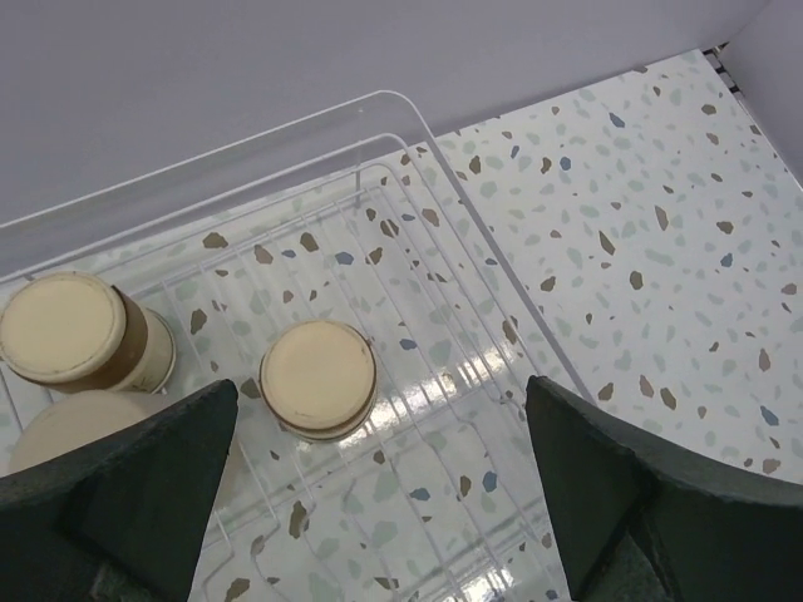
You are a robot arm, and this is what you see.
Please report the distance between the lens and the tan brown-rimmed cup near (x=319, y=369). Report lengths in cm. Round it. Digits only.
Answer: 28
Could you estimate how far the beige cup near (x=73, y=335) is from the camera? Report lengths in cm. Round it. Digits only.
Answer: 27
The beige cup near (x=73, y=335) — left of the gripper or not?
Answer: yes
From the wrist camera, does the tan brown-rimmed cup near (x=319, y=369) show up left or right of the gripper?
Answer: left
